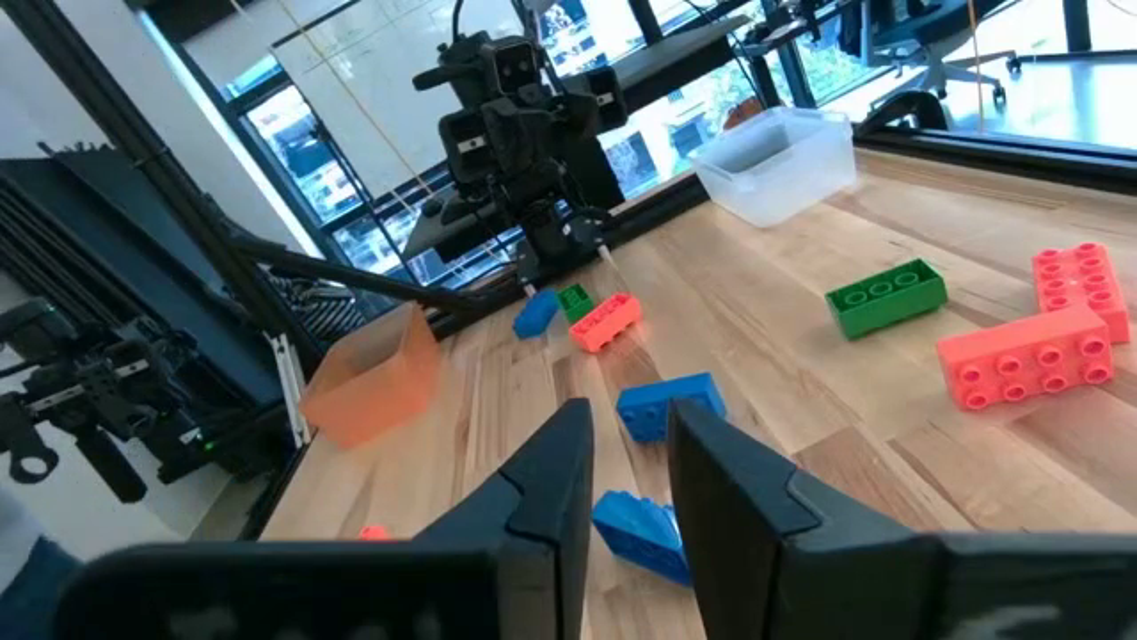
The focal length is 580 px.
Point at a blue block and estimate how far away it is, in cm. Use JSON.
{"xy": [636, 527], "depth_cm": 28.6}
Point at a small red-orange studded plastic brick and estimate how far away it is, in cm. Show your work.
Location: (617, 312)
Endpoints: (579, 342), (637, 298)
Size in the image = √((637 - 579)² + (342 - 298)²) = 73 px
Actual size ≈ 6.8 cm
Distance = focal length × actual size / size in the image = 580 × 6.8 / 73 = 54.0 cm
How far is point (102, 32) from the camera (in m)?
2.737
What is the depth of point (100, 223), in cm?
244.8
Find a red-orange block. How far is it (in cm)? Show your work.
Location: (1043, 354)
Endpoints: (1018, 320), (1034, 393)
Size in the image = √((1034 - 1018)² + (393 - 320)²) = 75 px
Actual size ≈ 3.5 cm
Distance = focal length × actual size / size in the image = 580 × 3.5 / 75 = 27.1 cm
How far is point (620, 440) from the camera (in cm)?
40.0
